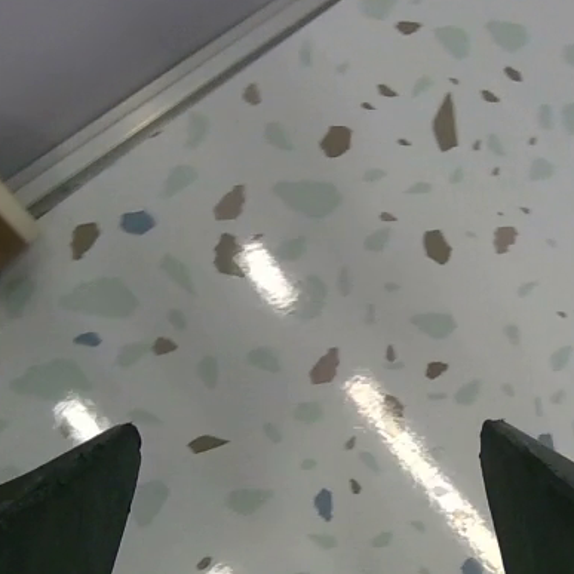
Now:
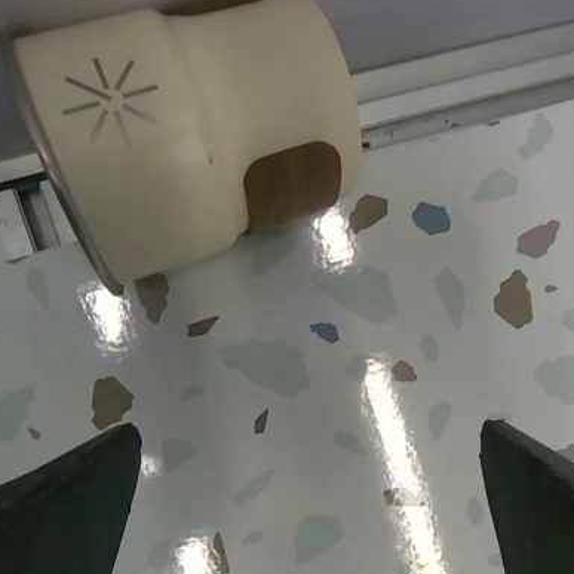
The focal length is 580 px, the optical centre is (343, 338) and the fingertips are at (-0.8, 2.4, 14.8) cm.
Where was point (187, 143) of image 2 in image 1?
out of view
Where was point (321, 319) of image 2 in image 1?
[80, 331]
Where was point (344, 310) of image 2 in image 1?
[96, 317]
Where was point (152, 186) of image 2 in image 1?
out of view
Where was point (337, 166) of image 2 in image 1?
out of view
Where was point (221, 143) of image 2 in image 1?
out of view
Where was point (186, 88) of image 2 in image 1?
out of view
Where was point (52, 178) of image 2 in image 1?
out of view
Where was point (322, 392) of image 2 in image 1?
[105, 386]
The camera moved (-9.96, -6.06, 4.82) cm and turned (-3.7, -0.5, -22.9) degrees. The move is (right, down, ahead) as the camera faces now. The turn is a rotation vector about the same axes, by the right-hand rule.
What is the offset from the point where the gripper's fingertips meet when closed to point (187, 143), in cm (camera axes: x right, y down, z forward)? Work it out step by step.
In image 1: out of view, so can't triangulate
Depth by eye ≈ 14.7 cm
Right of the camera = (x - centre x) × depth / focal length = (187 - 343) × 14.7 / 580 = -4.0 cm
Down from the camera = (y - centre y) × depth / focal length = (143 - 338) × 14.7 / 580 = -4.9 cm
Offset = (right, down, depth) - fingertips = (-4.0, -4.9, 14.7) - (-0.8, 2.4, 14.8) = (-3.2, -7.3, -0.1) cm
Between the fingers? no
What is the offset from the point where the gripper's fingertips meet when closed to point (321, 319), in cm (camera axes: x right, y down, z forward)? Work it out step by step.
In image 1: (80, 331)
Lens distortion: small
Without the rotation = (80, 331) rotated by (3.7, 0.5, 22.9) degrees = (115, 193)
Disparity in x = 115 - 321 = -206 px
Pixels from centre = 115 - 343 = -228 px
Depth = (focal length × move right - pixels from centre × move ahead) / disparity = (580 × (-9.96) - (-228) × 4.82) / (-206) = (-5776.8 - (-1098.96)) / (-206) = -4677.84 / (-206) = 22.7 cm
Right of the camera = (x - centre x) × depth / focal length = (321 - 343) × 22.7 / 580 = -0.9 cm
Down from the camera = (y - centre y) × depth / focal length = (319 - 338) × 22.7 / 580 = -0.7 cm
Offset = (right, down, depth) - fingertips = (-0.9, -0.7, 22.7) - (-0.8, 2.4, 14.8) = (-0.1, -3.1, 7.9) cm
Between the fingers? no
